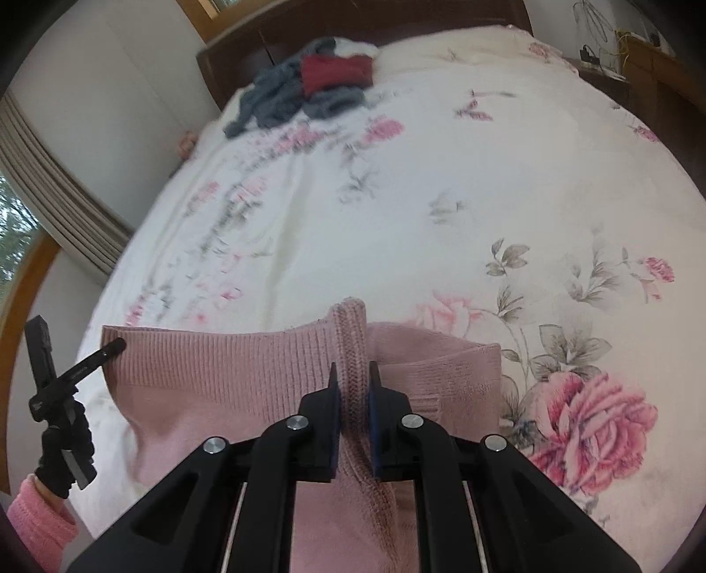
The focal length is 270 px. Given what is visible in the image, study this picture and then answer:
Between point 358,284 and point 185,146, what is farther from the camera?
point 185,146

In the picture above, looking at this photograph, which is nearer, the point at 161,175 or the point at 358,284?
the point at 358,284

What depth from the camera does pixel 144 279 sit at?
0.568 metres

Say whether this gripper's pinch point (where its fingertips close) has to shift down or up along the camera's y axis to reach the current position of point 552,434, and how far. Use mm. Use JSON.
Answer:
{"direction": "down", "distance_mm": 67}

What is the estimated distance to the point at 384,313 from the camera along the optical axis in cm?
26.8

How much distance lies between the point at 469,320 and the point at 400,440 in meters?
0.182

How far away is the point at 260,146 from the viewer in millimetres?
676

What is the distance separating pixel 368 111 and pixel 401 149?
0.237 meters

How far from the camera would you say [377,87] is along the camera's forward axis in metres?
0.610

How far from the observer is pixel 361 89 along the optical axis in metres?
0.595

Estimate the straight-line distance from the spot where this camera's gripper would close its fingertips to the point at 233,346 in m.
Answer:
0.101

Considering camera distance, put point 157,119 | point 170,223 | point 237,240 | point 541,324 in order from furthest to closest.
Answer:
point 157,119 → point 170,223 → point 237,240 → point 541,324

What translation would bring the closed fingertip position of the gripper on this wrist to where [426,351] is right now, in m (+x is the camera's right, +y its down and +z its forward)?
(0.057, 0.005, 0.081)

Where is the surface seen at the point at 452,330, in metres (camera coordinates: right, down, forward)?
(0.087, 0.027, 0.229)

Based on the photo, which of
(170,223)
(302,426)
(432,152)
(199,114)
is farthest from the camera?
(199,114)

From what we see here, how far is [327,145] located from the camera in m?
0.515

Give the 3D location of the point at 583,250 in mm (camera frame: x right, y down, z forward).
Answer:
(229, -50, 195)

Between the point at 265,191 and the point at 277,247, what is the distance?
0.624ft

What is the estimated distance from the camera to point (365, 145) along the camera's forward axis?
18.07 inches

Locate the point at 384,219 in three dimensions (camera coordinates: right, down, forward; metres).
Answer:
(0.039, -0.104, 0.338)

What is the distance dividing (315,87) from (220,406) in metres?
0.909

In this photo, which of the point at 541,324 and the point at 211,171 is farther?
the point at 211,171

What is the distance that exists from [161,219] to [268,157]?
1.484 ft

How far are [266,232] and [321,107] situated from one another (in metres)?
0.430

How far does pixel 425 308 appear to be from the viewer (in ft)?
0.823

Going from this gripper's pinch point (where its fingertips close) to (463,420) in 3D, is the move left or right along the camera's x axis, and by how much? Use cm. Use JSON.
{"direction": "right", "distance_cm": 6.3}

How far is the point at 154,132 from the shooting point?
42.85 inches
